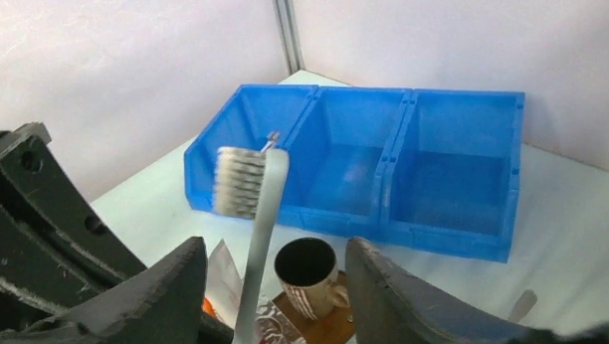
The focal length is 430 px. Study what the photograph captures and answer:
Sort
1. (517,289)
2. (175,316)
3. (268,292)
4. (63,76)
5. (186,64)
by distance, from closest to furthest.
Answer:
(175,316), (517,289), (268,292), (63,76), (186,64)

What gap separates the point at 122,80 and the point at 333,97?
0.399 metres

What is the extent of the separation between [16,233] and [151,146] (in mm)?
788

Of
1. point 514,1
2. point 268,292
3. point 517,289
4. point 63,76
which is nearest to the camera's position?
point 517,289

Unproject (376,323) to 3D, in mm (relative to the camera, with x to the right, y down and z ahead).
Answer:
(18, 38, 106)

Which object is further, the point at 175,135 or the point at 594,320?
the point at 175,135

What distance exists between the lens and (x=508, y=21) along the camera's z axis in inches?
25.84

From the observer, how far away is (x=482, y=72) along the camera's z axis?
73.2 centimetres

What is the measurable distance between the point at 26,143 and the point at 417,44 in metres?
0.749

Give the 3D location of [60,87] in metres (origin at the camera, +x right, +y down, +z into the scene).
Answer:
(-0.425, -0.146, 0.722)

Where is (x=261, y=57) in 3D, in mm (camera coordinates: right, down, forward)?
(-104, -267, 1013)

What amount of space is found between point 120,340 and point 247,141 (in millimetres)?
751

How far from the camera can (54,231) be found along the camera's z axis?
5.70 inches

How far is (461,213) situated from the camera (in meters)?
0.608

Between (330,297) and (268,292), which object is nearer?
(330,297)

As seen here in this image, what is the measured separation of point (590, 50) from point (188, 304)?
2.183 ft

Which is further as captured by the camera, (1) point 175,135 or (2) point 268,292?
(1) point 175,135

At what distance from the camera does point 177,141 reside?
0.928m

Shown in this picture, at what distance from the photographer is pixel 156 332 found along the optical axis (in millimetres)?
85

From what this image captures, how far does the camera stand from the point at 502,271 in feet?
1.723

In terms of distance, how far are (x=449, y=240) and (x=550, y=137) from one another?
1.007 feet

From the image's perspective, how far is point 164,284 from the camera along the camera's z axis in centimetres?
9.5

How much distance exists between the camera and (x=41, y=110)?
71.1 centimetres
